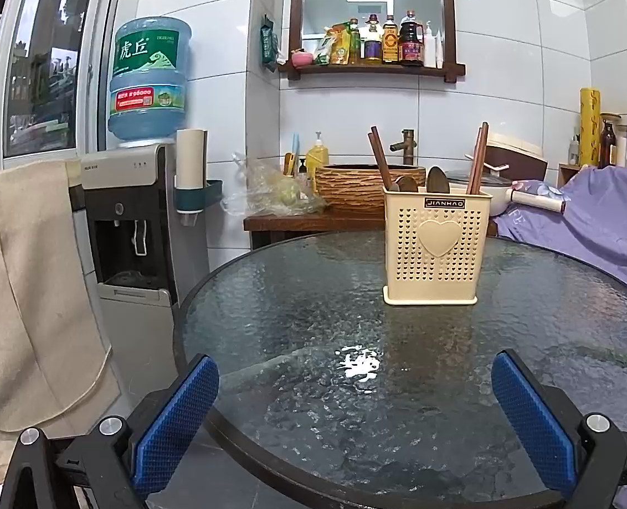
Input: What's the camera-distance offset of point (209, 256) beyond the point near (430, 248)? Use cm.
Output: 77.0
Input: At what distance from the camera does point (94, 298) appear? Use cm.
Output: 97.4
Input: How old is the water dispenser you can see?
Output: I can't tell its age from this photo.
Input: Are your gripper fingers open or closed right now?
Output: Open, with nothing between the pads.
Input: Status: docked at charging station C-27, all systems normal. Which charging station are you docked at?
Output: Station C-27.
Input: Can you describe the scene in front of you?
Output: I'm looking at a round, dark-rimmed glass table with a cream utensil holder on it, and my two blue-padded gripper fingers are at the bottom of the view. Behind it are a wooden counter with a woven basin and tap, a shelf of bottles in front of a mirror, and white tiled walls. A water dispenser with a big blue bottle stands on the left, and purple cloth is draped on the right.
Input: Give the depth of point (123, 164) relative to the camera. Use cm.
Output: 82.8
